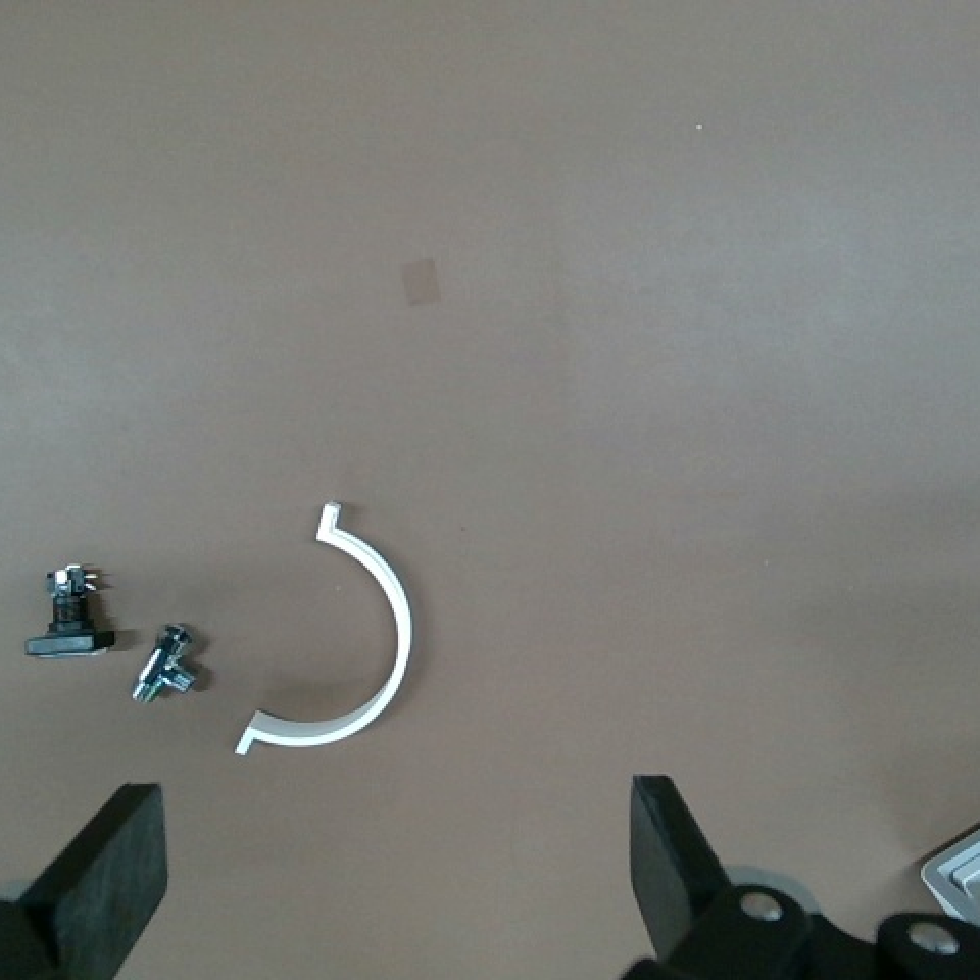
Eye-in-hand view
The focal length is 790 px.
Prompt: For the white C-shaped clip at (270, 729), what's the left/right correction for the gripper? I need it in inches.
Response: Left 4.8 in.

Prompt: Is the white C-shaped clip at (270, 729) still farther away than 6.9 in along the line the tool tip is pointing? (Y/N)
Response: Y.

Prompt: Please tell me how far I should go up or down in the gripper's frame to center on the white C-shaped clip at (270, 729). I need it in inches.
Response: Down 5.5 in.

